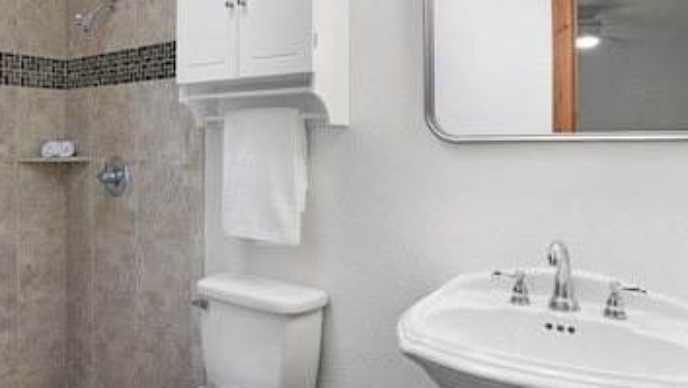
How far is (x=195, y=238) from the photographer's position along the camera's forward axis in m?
2.14

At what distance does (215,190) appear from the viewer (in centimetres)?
208

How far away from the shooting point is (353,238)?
5.83 ft

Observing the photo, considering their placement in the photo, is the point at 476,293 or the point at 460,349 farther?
the point at 476,293

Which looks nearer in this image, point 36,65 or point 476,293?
point 476,293

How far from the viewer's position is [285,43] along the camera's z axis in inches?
64.5

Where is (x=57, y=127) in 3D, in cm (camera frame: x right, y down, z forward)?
(-138, -32, 255)

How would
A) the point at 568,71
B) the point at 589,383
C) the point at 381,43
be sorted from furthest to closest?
1. the point at 381,43
2. the point at 568,71
3. the point at 589,383

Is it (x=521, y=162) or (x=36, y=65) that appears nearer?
(x=521, y=162)

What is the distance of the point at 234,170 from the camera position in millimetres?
1836

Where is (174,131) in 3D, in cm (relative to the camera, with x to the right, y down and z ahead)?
(-68, -25, 217)

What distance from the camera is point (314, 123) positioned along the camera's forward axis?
1800mm

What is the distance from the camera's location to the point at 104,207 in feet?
7.95

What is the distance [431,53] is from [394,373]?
0.96m

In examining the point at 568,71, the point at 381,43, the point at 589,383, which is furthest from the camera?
the point at 381,43

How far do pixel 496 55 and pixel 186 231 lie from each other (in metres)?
1.33

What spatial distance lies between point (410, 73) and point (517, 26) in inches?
12.6

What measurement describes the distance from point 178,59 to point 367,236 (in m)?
0.88

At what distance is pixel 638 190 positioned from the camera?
4.55 feet

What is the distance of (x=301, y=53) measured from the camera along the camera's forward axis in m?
1.61

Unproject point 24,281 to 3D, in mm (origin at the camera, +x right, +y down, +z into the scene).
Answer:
(-1458, 397, 2447)

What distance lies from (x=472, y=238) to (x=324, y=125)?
58cm

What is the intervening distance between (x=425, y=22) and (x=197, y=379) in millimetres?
1576
